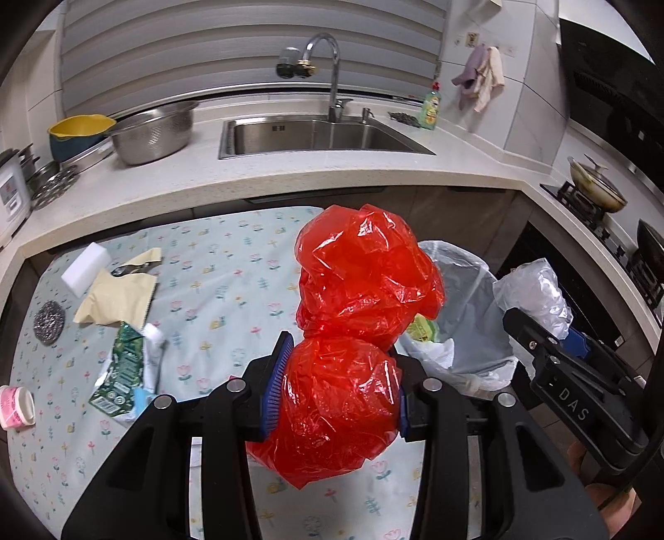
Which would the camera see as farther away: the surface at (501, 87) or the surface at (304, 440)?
The surface at (501, 87).

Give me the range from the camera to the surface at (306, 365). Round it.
9cm.

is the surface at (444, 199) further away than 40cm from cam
Yes.

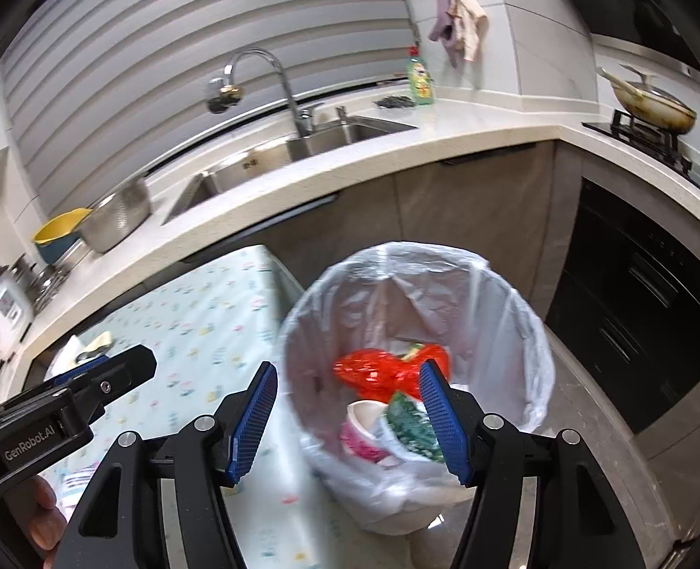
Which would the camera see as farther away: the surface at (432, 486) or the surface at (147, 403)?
The surface at (147, 403).

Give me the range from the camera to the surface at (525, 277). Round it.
82cm.

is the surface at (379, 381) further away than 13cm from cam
Yes.

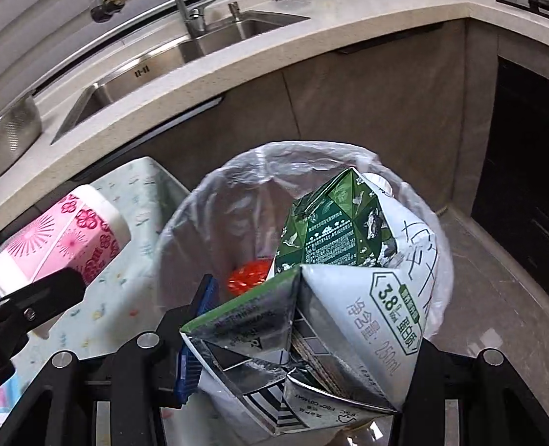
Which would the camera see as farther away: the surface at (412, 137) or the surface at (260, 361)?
The surface at (412, 137).

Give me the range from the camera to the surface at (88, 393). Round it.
6cm.

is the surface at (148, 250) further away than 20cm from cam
Yes.

